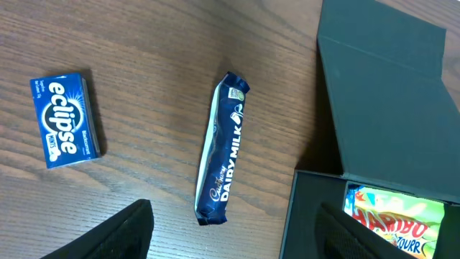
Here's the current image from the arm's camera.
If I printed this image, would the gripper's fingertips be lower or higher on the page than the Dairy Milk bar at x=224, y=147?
lower
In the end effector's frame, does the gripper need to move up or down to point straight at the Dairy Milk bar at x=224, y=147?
down
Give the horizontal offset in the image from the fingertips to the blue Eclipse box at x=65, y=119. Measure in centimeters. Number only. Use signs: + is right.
-14.0
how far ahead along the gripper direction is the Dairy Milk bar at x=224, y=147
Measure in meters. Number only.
0.122
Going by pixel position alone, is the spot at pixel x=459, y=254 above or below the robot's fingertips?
below
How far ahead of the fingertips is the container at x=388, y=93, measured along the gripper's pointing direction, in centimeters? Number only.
18.8
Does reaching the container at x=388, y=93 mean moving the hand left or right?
right
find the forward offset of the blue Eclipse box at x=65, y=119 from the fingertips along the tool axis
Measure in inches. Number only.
4.2
